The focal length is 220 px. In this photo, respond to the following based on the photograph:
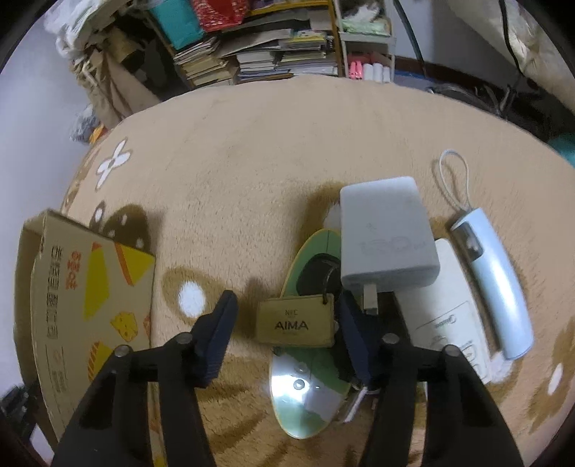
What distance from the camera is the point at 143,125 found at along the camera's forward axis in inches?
10.92

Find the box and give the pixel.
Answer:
(90, 298)

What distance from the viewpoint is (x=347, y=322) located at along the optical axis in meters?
0.095

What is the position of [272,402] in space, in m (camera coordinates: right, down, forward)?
(-0.009, 0.109, 0.118)

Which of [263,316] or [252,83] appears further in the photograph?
[252,83]

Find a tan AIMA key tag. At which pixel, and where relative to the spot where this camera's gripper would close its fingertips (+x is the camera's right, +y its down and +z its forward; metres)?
[295,323], offset (0.004, 0.012, -0.010)

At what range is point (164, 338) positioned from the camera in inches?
5.85

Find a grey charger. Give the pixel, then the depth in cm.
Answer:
(385,230), 10.5 cm

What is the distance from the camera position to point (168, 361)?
61 mm

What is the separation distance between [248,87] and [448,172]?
9.79 inches

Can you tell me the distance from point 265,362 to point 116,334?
0.369ft

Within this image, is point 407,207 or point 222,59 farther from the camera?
point 222,59

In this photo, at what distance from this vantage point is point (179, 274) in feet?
0.532

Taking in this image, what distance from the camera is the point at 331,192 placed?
156 millimetres

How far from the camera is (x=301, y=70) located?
2.339 feet

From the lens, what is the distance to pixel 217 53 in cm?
64.6

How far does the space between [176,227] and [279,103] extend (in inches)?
6.47

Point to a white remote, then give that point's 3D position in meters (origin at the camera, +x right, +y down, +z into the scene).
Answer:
(453, 316), at (0.099, 0.046, 0.097)

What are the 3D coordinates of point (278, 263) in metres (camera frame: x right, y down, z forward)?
(-0.005, 0.017, 0.149)

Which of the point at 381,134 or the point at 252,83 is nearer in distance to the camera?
the point at 381,134

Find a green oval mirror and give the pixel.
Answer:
(306,395)

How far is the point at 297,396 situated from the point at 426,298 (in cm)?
10.0
